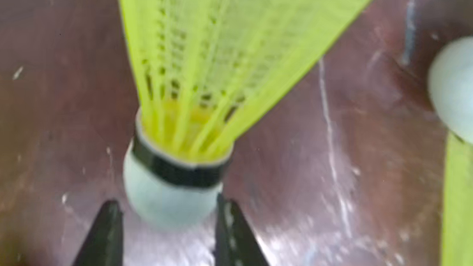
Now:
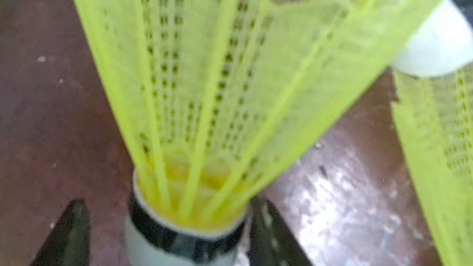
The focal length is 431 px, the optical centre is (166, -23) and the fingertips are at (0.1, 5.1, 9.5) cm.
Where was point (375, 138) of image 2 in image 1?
[404, 183]
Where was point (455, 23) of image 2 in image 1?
out of view
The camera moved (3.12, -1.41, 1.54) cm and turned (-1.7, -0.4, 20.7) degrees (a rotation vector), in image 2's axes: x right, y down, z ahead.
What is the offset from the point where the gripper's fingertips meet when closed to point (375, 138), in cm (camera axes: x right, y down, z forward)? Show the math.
Same point in image 1: (404, 183)
Lens distortion: small
Without the rotation = (404, 183) rotated by (1.7, 0.4, -20.7) degrees = (460, 72)
Parallax in x = 460 - 375 = 85 px
Pixels from centre = 460 - 166 = 294 px
Depth = (focal length * move right - pixels from centre * move ahead) / parallax = (431 * 3.12 - 294 * 1.54) / 85 = (1344.72 - 452.76) / 85 = 891.96 / 85 = 10.5 cm
Right of the camera: about 5.0 cm
Down from the camera: about 3.6 cm
From the fingertips = (right, down, depth) - fingertips = (5.0, 3.6, 10.5) - (0.1, 5.1, 9.5) = (4.9, -1.5, 1.0) cm
Is that point where the fingertips would close? maybe
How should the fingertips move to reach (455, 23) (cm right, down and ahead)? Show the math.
Same point in image 1: out of view, so can't triangulate
Estimated depth: about 8.3 cm
Right of the camera = (x - centre x) * depth / focal length = (455 - 166) * 8.3 / 431 = 5.6 cm
Down from the camera = (y - centre y) * depth / focal length = (23 - (-23)) * 8.3 / 431 = 0.9 cm
From the fingertips = (right, down, depth) - fingertips = (5.6, 0.9, 8.3) - (0.1, 5.1, 9.5) = (5.5, -4.2, -1.2) cm
Is that point where the fingertips would close? no
